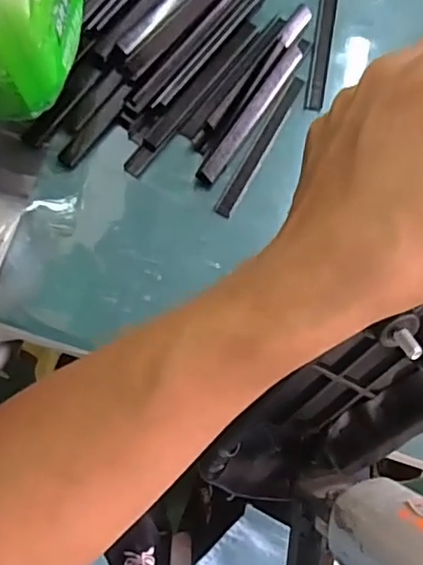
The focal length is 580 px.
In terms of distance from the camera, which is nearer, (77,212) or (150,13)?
(77,212)

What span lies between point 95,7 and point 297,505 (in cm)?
33.1

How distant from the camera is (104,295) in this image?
345 millimetres

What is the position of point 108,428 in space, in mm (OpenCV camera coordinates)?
(-36, 51, 193)

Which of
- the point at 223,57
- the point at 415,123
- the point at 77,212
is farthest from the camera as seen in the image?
the point at 223,57

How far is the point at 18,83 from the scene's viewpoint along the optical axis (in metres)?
0.306

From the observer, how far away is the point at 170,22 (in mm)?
405

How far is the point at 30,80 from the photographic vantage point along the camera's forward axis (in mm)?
310

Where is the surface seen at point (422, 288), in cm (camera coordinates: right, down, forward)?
(6.4, 0.4, 17.7)

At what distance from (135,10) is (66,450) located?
12.28 inches

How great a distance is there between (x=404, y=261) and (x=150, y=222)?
8.48 inches

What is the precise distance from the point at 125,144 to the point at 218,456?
212 mm

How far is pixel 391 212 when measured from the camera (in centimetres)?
17.2

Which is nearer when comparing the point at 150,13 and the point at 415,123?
the point at 415,123

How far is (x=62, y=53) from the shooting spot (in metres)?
0.330

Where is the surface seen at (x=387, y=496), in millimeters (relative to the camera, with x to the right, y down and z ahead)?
(78, 96, 242)

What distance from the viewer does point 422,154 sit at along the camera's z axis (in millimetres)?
172

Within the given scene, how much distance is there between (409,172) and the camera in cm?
17.2

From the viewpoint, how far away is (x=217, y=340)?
0.185 meters

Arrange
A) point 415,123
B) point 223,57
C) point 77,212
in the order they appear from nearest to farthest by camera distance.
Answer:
point 415,123, point 77,212, point 223,57

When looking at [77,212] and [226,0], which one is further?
[226,0]

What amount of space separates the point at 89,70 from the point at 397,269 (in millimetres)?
280

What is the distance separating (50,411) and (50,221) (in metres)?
0.173
